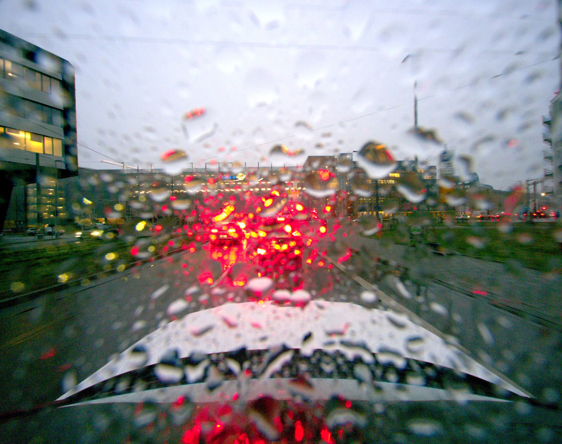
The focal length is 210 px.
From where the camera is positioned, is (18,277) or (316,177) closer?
(18,277)

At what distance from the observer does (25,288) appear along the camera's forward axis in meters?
4.70

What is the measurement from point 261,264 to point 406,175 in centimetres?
665

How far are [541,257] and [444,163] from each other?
4193 mm

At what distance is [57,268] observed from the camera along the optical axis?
6561mm

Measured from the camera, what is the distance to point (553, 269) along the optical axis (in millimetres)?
5143

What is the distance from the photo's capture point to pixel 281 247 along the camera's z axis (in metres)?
8.17

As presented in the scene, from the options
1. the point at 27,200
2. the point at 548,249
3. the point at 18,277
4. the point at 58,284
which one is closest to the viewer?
the point at 58,284

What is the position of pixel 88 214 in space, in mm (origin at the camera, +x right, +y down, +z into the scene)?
(-28995, -951, 30964)

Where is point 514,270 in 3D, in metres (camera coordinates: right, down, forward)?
(5.88, 1.25, 5.40)

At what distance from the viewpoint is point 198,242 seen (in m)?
14.8

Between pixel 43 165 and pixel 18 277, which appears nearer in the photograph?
pixel 18 277

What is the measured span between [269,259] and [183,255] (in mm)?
4443

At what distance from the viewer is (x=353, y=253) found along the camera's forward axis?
962cm

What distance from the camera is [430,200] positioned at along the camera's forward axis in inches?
316

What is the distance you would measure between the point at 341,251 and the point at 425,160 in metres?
5.08

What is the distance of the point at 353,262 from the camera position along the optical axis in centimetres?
743

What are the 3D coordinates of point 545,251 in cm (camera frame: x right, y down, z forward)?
(943, 110, 760)

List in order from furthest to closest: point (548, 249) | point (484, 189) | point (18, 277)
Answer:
1. point (548, 249)
2. point (484, 189)
3. point (18, 277)

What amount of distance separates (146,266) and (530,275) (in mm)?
11110

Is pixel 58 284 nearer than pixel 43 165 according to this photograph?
Yes

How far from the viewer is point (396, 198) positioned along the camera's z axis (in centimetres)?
849

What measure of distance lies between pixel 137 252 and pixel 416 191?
1252cm
